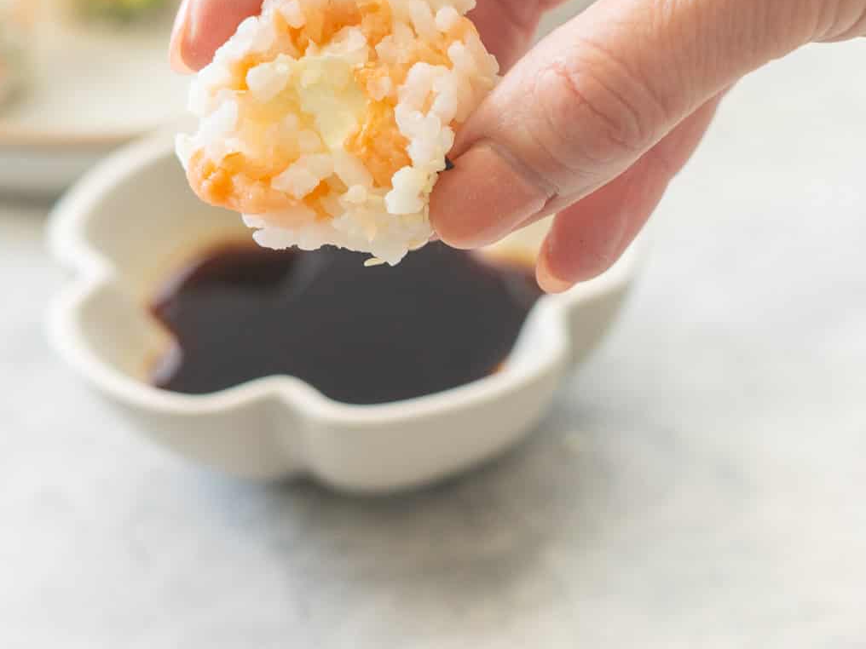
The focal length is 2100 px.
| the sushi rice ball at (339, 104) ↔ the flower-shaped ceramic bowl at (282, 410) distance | 77 mm |
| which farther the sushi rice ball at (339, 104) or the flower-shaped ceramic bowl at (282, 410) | The flower-shaped ceramic bowl |
